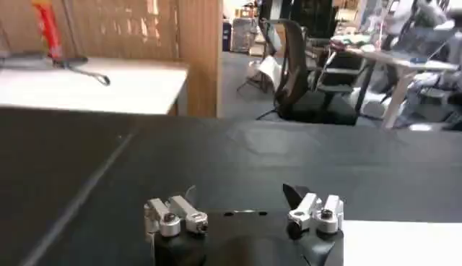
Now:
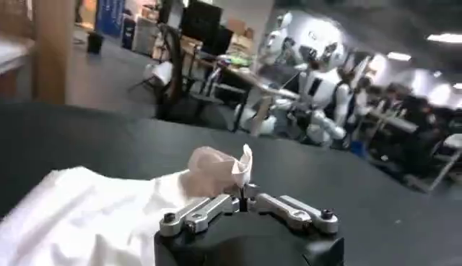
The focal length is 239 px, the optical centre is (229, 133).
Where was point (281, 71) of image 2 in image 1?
[424, 38]
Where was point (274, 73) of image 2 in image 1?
[413, 43]
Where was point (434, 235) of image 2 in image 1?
out of view
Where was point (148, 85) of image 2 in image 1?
[253, 82]
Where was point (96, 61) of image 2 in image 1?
hidden
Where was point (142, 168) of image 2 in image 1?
[371, 188]
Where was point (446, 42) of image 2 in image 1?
out of view
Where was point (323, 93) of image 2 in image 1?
out of view
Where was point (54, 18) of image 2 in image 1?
[202, 39]
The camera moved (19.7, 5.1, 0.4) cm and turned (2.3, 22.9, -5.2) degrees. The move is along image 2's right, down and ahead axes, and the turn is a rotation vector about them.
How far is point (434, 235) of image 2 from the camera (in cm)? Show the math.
Match in image 1: out of view, so can't triangulate
Estimated depth ≈ 49.5 cm
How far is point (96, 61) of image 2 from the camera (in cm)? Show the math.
Match in image 1: hidden, so can't triangulate
Estimated depth ≈ 398.5 cm
